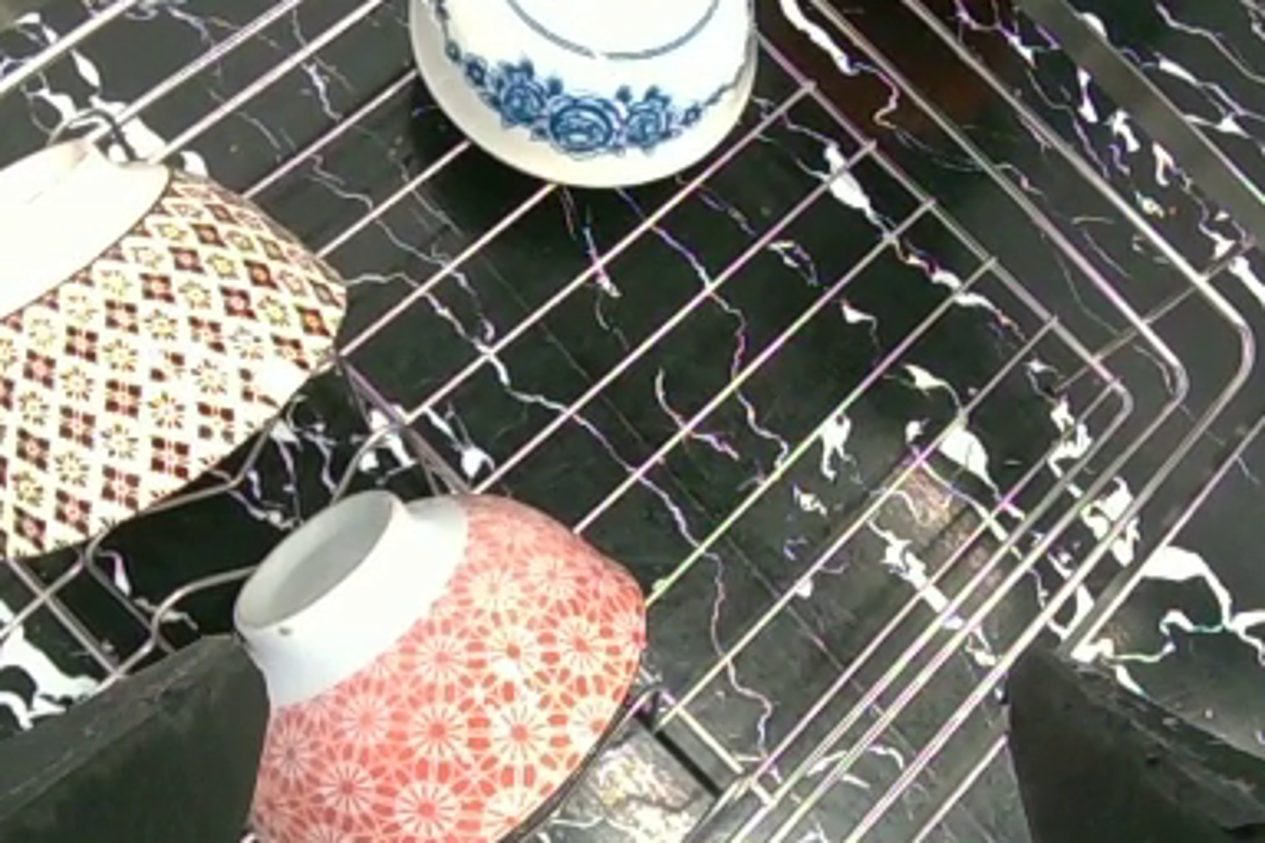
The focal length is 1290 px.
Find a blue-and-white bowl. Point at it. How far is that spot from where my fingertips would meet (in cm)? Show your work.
Where the fingertips would meet: at (640, 672), depth: about 14.9 cm
Blue-and-white bowl: at (581, 14), depth: about 38.5 cm
Forward = object depth - fingertip depth = 38.5 - 14.9 = 23.6 cm
Right of the fingertips: about -2.1 cm
Down from the fingertips: about -16.7 cm
Straight-line distance = sqrt(forward^2 + right^2 + down^2) = sqrt(23.6^2 + (-2.1)^2 + (-16.7)^2) = 29.0 cm
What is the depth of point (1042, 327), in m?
0.473
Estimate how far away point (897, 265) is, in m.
0.471
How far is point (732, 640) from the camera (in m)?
0.424
